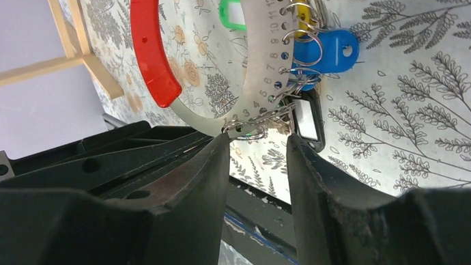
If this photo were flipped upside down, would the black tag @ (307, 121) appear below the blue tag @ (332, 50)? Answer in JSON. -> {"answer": "no"}
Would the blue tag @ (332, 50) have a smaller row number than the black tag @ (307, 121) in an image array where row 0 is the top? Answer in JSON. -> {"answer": "yes"}
